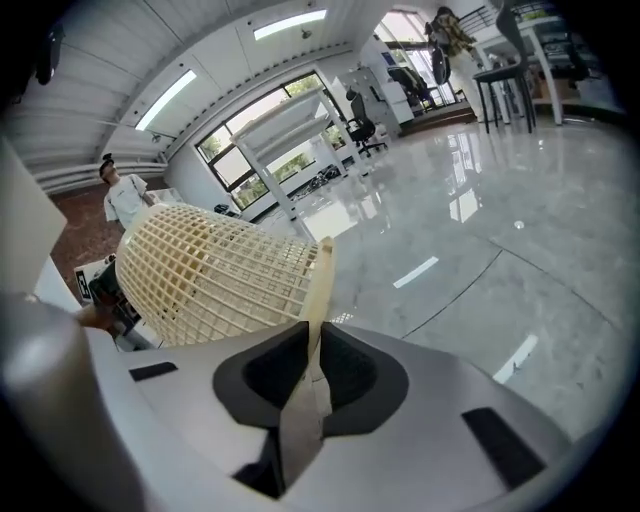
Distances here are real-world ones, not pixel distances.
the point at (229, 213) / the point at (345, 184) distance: 2.53m
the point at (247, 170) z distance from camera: 3.41m
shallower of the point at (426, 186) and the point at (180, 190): the point at (426, 186)
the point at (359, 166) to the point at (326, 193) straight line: 0.39m
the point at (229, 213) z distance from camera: 2.79m
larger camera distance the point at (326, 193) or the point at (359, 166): the point at (326, 193)
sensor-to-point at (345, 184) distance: 1.29m
